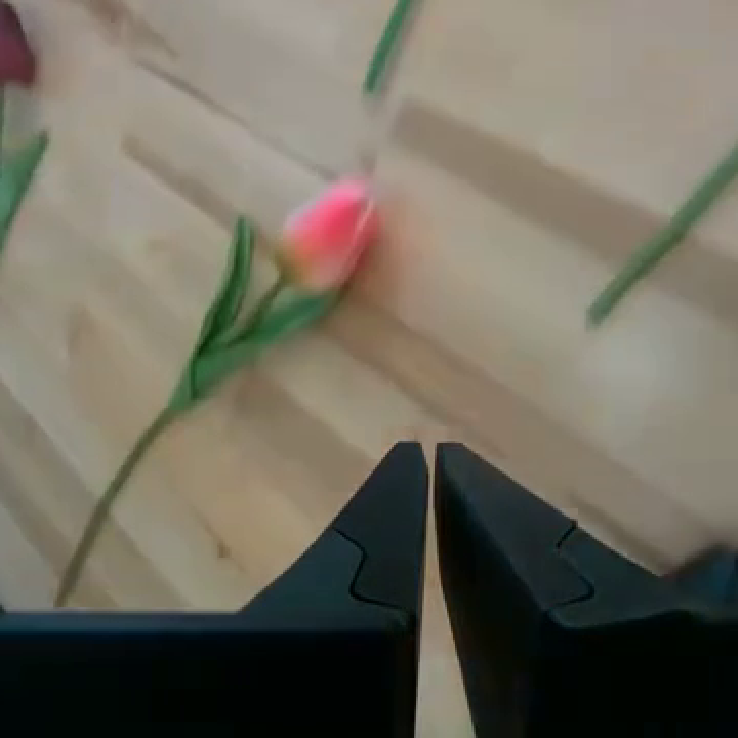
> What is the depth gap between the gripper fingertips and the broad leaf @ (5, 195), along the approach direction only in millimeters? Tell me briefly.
About 319mm, forward only.
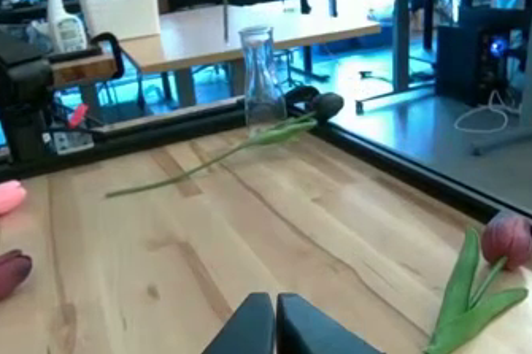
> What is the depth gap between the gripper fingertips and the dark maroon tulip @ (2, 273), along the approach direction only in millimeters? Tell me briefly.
About 287mm, forward only.
